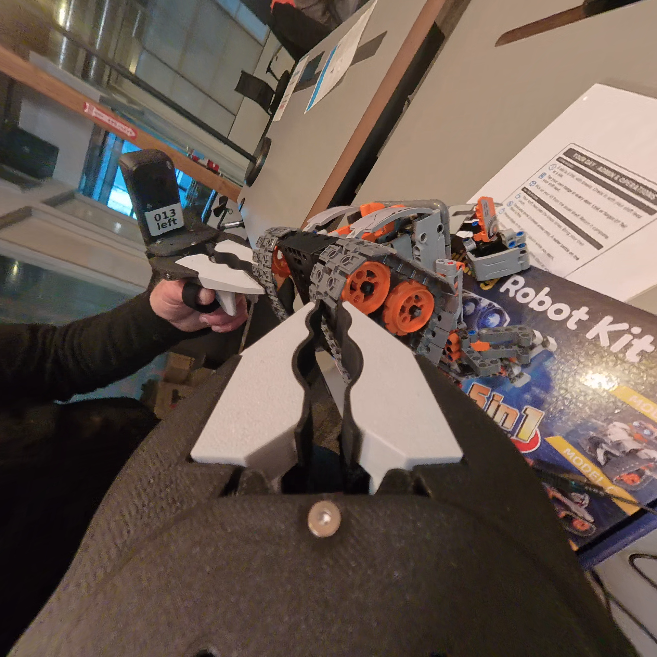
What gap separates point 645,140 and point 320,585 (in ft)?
1.305

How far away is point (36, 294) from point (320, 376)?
264.6cm

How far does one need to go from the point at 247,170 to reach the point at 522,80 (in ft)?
4.316

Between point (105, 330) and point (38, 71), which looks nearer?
point (105, 330)

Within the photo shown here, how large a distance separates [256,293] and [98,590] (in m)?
0.215

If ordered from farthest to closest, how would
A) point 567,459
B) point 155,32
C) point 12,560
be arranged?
point 155,32, point 12,560, point 567,459

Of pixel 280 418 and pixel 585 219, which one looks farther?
pixel 585 219

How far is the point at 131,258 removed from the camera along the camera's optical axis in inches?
136.80

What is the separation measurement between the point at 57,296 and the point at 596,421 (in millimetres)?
3549

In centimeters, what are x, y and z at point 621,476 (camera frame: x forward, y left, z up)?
(15.6, -16.6, -8.3)

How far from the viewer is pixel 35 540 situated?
23.6 centimetres

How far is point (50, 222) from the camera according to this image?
3.144 meters

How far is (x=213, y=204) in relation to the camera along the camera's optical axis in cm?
449.1

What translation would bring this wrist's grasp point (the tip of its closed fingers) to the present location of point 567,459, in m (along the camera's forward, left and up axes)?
(0.023, -0.152, -0.098)

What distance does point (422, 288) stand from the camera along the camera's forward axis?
16.3 centimetres

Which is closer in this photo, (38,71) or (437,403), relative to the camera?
(437,403)

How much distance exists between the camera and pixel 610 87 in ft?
0.906

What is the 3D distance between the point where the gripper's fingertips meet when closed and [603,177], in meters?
0.303

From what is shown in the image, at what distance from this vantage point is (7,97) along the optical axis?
10.410 ft

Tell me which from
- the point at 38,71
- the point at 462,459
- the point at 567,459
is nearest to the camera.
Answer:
the point at 462,459

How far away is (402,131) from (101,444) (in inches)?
28.36

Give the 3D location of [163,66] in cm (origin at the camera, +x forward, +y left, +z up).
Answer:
(498.2, 299.0, 472.8)

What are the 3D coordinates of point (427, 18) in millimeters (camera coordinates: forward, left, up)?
(504, -181, 566)

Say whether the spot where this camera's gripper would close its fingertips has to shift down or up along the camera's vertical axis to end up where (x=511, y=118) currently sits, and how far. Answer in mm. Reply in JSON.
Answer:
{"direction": "up", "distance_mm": 259}

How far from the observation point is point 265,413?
7.3cm

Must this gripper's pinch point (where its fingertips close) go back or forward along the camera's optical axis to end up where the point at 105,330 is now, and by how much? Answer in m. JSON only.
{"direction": "forward", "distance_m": 0.229}

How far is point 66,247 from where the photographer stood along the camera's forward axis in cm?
295.0
